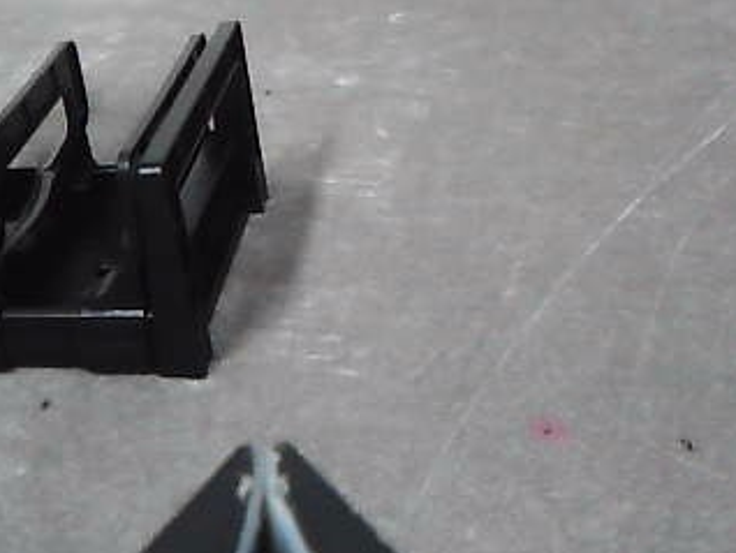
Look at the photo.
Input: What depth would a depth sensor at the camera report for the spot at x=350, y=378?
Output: around 33.4 cm
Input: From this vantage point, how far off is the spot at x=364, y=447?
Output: around 30.8 cm
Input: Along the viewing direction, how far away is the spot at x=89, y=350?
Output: around 34.4 cm
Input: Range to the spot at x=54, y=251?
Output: around 39.4 cm
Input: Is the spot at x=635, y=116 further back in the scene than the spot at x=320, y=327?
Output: yes
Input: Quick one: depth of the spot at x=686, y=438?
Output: around 30.2 cm
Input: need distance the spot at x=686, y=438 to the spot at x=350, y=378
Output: around 10.0 cm
